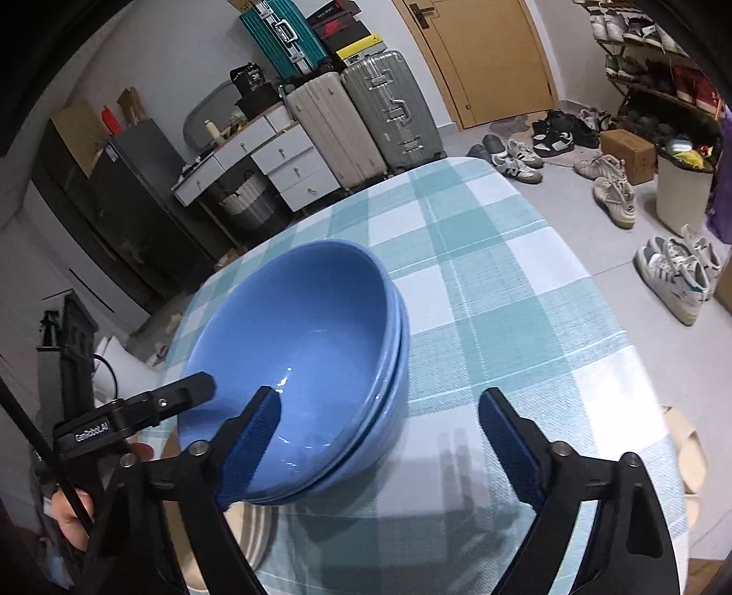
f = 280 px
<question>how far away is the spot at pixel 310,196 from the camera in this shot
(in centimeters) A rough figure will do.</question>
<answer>Roughly 154 centimeters.</answer>
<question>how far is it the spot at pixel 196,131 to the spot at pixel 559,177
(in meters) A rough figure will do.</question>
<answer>About 2.26 meters, straight-line.</answer>
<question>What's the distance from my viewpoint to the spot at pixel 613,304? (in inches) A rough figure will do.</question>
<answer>Looks like 21 inches.</answer>
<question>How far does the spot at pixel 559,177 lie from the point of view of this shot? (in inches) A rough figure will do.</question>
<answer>Around 36 inches.</answer>
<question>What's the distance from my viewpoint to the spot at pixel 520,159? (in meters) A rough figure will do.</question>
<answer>It's about 1.03 meters away.</answer>
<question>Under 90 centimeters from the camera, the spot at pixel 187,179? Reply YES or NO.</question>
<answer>NO</answer>
